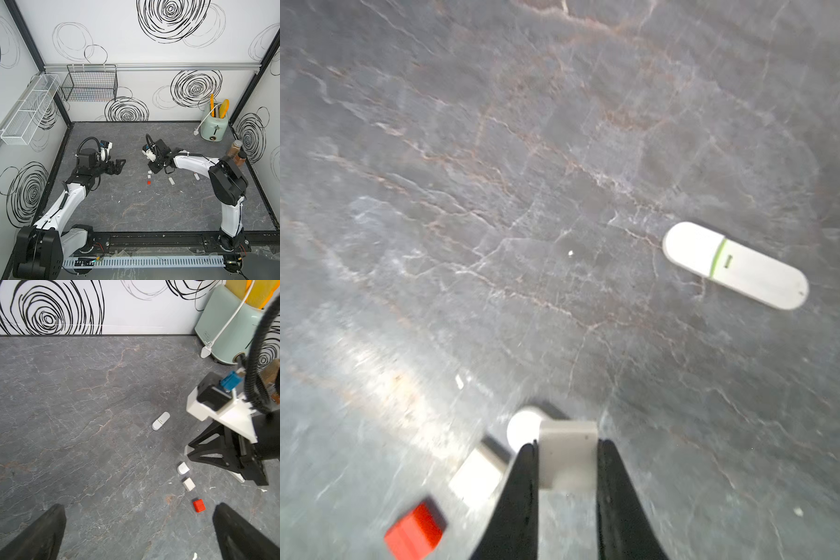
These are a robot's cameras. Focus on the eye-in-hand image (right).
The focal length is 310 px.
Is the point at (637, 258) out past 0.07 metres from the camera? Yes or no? yes
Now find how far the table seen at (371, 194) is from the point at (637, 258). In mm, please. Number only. 125
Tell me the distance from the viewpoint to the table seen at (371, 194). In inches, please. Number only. 5.8
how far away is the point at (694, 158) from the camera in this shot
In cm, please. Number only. 13.8
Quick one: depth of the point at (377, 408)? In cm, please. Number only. 14.1
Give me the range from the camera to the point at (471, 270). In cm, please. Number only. 14.1
